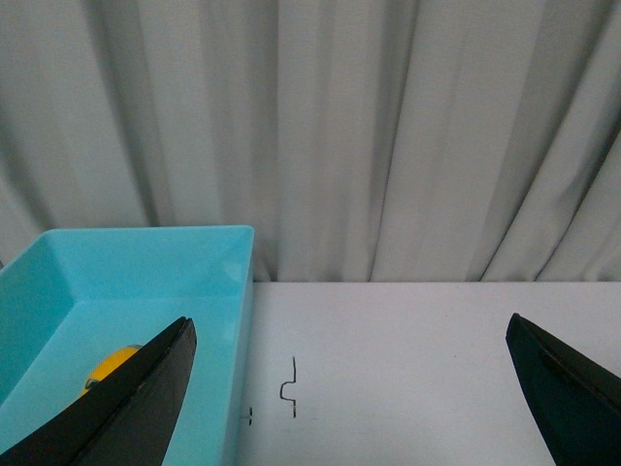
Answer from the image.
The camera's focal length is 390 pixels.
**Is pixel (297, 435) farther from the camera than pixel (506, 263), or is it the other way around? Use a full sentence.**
Of pixel (297, 435) and pixel (506, 263), the one sitting further away is pixel (506, 263).

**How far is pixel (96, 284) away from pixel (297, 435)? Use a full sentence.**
In the real scene, pixel (96, 284) and pixel (297, 435) are separated by 30.3 cm, point to point.

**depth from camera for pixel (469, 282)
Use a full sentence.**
The camera's distance to pixel (469, 282) comes out to 53.5 cm.

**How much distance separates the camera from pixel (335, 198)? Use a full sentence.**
In camera coordinates, pixel (335, 198) has a depth of 45.7 cm.

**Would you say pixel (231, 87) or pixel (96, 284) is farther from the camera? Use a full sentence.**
Out of pixel (231, 87) and pixel (96, 284), the one further from the camera is pixel (96, 284).

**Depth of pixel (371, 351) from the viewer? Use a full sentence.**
Along the camera's viewing axis, pixel (371, 351) is 43.0 cm out.

